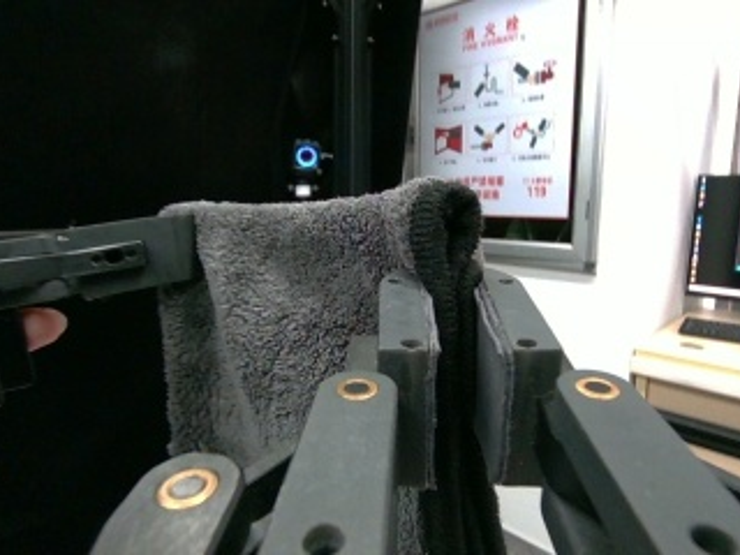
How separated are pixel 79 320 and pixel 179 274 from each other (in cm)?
114.9

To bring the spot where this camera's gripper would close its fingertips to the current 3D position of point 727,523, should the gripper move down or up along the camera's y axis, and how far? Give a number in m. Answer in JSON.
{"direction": "down", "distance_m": 0.017}

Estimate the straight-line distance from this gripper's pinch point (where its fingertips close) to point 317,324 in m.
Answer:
0.042

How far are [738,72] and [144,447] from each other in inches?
80.30

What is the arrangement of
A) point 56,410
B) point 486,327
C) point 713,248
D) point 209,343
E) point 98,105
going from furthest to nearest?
point 713,248
point 56,410
point 98,105
point 209,343
point 486,327

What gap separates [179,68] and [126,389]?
0.772 metres

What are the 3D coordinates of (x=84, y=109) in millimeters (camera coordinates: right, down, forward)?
(-572, -337, 1042)

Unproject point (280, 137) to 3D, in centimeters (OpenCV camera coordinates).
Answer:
(-23.7, -37.6, 136.7)

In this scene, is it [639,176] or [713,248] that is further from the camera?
[713,248]

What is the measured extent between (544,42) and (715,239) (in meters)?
0.755

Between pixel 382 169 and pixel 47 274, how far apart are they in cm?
133.0

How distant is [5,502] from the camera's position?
1.141 meters

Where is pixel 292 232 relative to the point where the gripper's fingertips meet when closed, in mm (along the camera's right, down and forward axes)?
(-40, -21, 51)

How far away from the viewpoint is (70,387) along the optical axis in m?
1.178

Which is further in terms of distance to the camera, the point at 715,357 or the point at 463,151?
the point at 463,151

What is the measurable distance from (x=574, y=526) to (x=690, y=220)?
1.667 metres

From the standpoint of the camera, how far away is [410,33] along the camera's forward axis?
130.1cm

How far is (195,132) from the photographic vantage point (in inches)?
47.53

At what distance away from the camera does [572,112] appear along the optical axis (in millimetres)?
1198

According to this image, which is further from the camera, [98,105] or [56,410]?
[56,410]

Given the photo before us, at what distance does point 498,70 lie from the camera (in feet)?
4.338

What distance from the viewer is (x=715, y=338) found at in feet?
3.985

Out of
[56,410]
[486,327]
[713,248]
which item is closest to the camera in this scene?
[486,327]

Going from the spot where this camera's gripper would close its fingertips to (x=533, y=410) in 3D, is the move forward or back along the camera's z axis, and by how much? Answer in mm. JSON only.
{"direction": "back", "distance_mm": 33}

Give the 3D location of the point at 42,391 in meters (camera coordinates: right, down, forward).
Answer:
(-0.715, 0.251, 1.142)

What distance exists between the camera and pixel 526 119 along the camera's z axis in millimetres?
1286

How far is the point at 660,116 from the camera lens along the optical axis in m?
1.197
